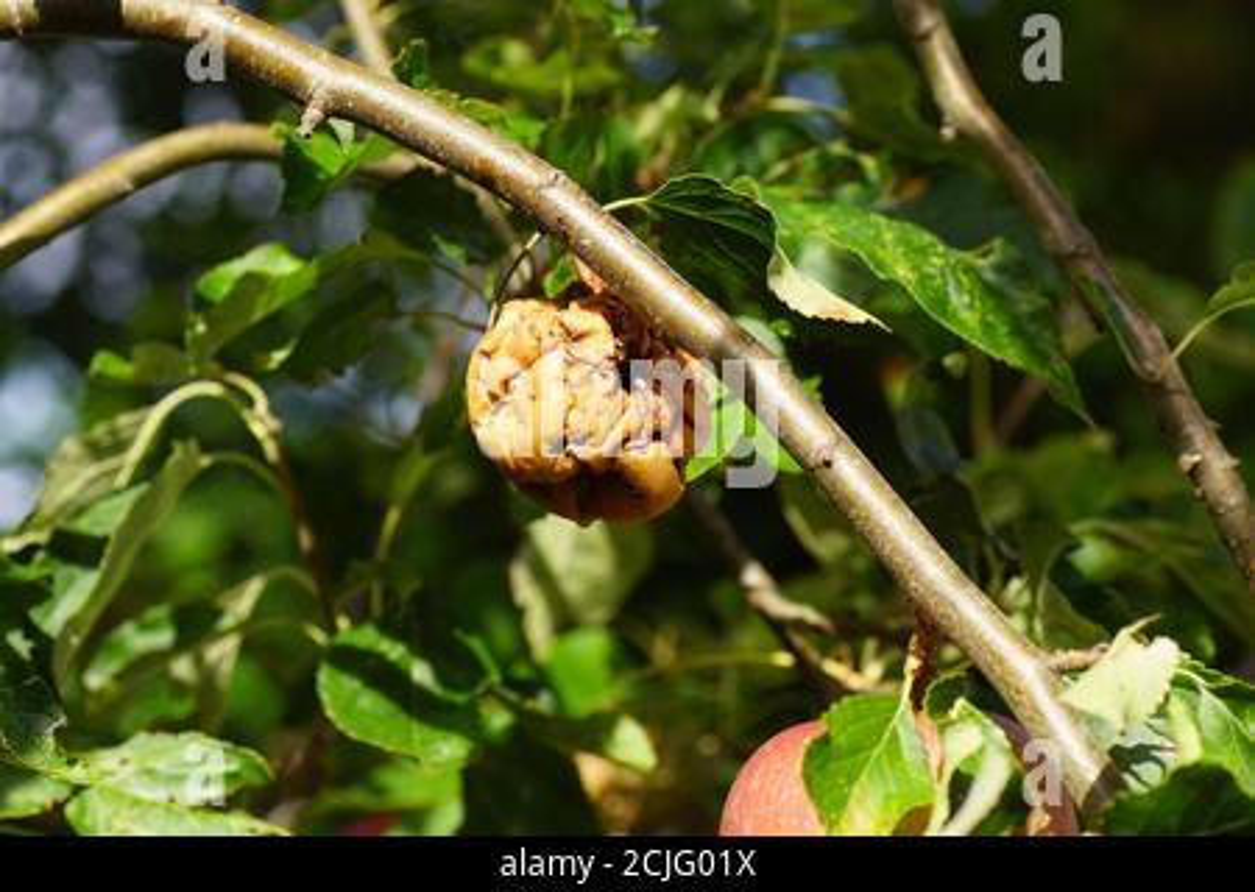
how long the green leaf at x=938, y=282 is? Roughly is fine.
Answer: about 88 mm
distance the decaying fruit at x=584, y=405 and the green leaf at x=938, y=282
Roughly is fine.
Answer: about 92 mm
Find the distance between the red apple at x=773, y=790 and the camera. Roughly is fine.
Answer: about 633 mm
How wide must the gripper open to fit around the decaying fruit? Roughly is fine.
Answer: about 58 mm
